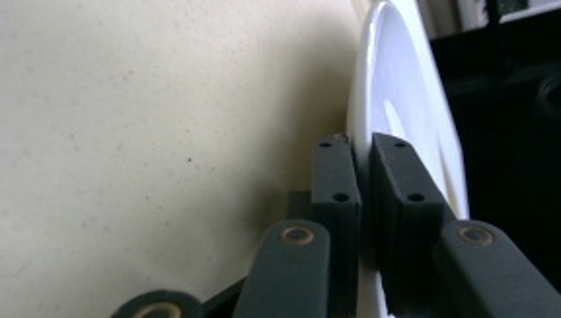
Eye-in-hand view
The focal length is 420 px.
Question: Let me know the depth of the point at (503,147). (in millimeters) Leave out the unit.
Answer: 1206

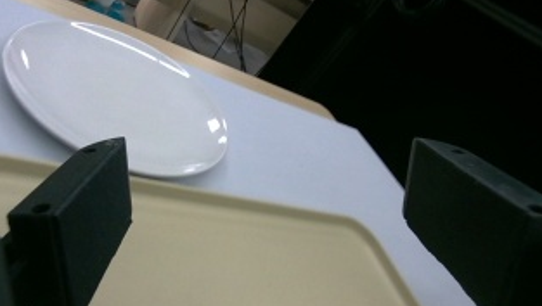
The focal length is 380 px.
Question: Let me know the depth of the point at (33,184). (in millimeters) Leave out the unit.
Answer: 214

